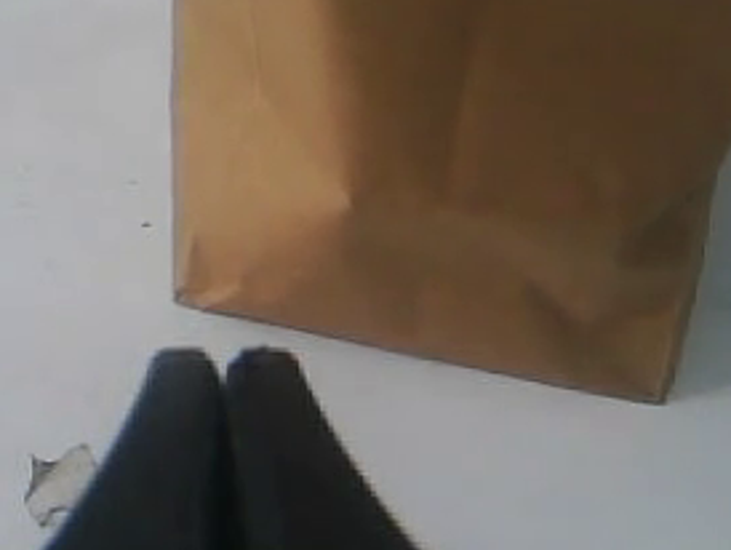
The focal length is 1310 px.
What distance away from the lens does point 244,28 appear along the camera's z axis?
324mm

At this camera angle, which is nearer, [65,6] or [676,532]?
[676,532]

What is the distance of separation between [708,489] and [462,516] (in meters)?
0.066

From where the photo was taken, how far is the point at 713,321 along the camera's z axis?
0.414 m

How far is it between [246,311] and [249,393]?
0.264 m

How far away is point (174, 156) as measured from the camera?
374 mm

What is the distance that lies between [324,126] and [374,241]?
3.6 centimetres

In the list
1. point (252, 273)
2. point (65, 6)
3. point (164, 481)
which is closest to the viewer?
point (164, 481)

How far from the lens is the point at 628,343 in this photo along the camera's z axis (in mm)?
369

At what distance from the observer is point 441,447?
0.354 meters

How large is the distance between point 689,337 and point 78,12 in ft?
0.869

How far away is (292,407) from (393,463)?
246 millimetres

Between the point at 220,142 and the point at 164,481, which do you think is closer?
the point at 164,481

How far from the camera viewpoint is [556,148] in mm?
325

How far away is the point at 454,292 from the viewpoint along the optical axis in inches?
14.04

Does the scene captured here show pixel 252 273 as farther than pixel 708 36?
Yes

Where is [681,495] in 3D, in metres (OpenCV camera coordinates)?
(0.078, 0.054, 0.356)

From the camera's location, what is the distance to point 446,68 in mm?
307

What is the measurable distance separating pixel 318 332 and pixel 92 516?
286 mm

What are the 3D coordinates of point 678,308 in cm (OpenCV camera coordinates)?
(8.1, 0.8, 36.1)

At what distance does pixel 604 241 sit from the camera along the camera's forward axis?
34.4 centimetres

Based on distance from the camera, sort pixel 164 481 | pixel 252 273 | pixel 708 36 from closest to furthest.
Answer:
1. pixel 164 481
2. pixel 708 36
3. pixel 252 273

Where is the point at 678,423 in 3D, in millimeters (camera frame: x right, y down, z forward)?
(83, 38, 377)
